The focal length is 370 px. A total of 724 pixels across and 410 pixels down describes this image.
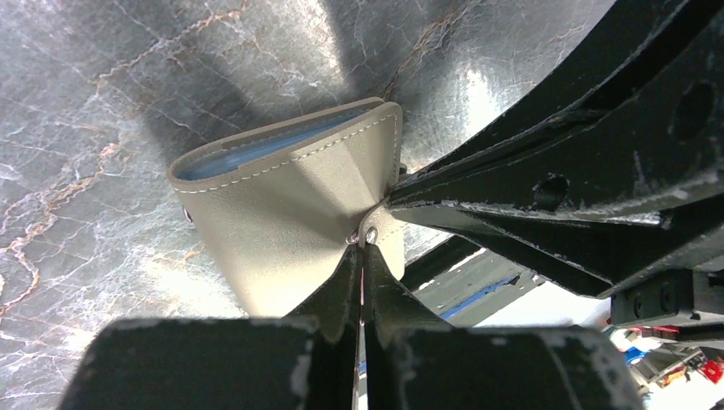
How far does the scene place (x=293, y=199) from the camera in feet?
0.425

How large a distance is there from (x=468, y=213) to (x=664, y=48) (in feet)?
0.229

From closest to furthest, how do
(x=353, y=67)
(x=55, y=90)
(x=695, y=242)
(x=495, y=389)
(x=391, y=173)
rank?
(x=495, y=389) → (x=695, y=242) → (x=55, y=90) → (x=353, y=67) → (x=391, y=173)

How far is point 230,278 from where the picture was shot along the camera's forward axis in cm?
14.6

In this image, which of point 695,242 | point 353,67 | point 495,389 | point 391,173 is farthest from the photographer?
point 391,173

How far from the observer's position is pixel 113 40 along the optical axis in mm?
89

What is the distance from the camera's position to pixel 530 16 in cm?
13.6

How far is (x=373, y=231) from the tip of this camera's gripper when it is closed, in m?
0.009

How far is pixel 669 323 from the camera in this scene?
0.086m

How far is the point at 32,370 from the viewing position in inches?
5.86

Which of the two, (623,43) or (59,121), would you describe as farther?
(59,121)

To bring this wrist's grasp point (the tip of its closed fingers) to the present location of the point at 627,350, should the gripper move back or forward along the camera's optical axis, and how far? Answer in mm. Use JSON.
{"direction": "forward", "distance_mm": 479}

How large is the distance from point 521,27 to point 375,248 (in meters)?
0.099

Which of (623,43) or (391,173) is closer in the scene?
(623,43)

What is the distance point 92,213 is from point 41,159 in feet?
0.072

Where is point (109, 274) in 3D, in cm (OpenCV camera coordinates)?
(-9.4, 2.5, 13.3)

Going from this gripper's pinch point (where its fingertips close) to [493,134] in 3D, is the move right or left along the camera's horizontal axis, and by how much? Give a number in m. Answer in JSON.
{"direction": "right", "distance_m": 0.038}

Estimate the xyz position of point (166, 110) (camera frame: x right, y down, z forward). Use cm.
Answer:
(-5.8, -2.7, 10.5)

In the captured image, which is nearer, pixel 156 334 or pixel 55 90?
pixel 156 334

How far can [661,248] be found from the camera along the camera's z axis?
7.5 centimetres

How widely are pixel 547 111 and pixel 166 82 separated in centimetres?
10.0

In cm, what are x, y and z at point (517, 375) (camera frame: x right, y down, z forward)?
(1.2, 1.4, 3.0)

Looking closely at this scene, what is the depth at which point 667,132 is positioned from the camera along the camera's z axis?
5.2 centimetres

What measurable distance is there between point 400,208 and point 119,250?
0.101 meters

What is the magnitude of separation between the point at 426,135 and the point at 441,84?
2.2 centimetres

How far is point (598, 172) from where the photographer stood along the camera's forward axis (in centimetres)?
6.7

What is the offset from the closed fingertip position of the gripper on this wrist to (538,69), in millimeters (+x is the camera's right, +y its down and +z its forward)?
(74, -77, 7)
